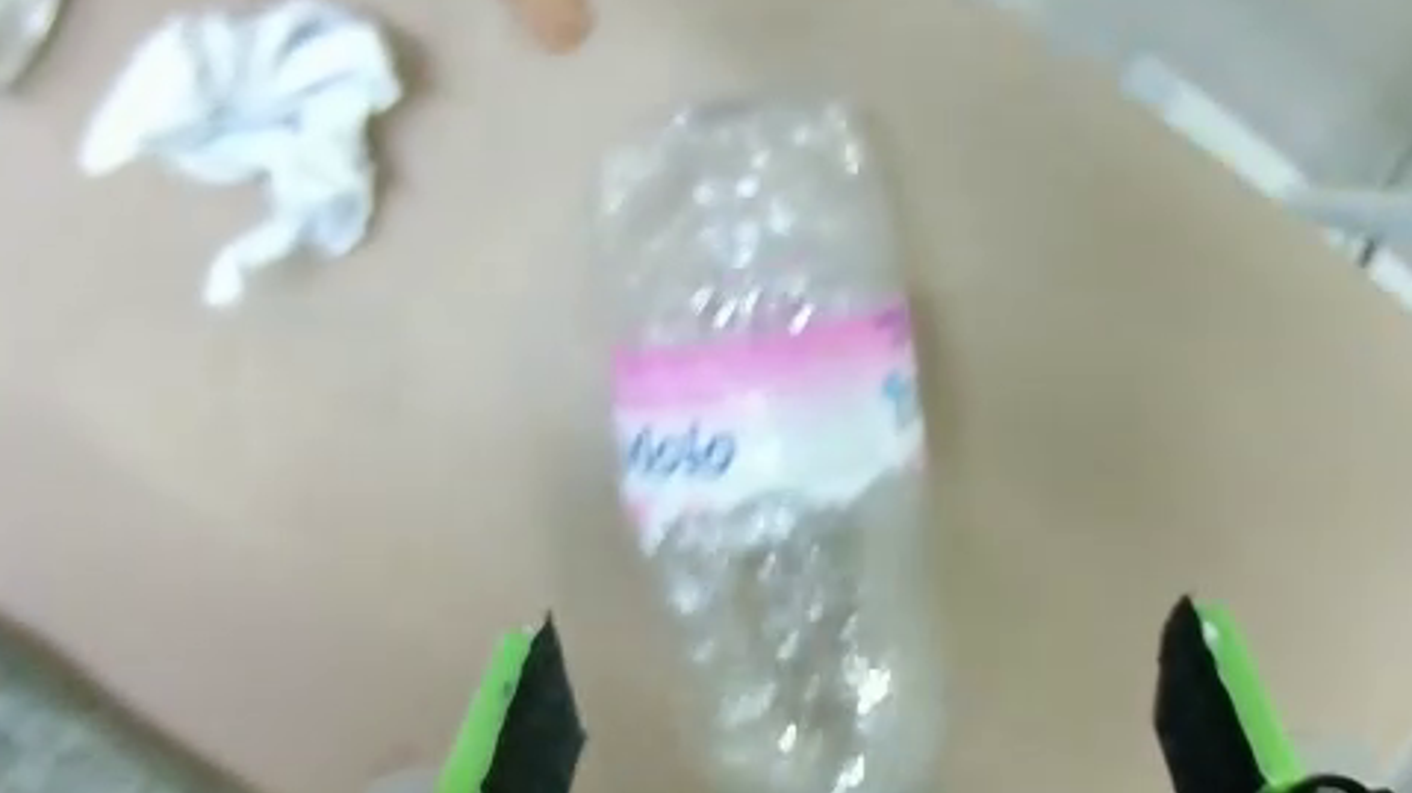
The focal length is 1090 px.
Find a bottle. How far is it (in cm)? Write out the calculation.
Pixel: (767, 405)
Endpoints: (634, 529), (922, 508)
Apparent size = √((922 - 634)² + (529 - 508)²) = 289 px
True size ≈ 5.3 cm
Distance from the camera = focal length × true size / apparent size = 1090 × 5.3 / 289 = 20.0 cm
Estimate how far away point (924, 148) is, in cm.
22.4
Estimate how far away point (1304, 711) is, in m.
0.246
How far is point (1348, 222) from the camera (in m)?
1.023
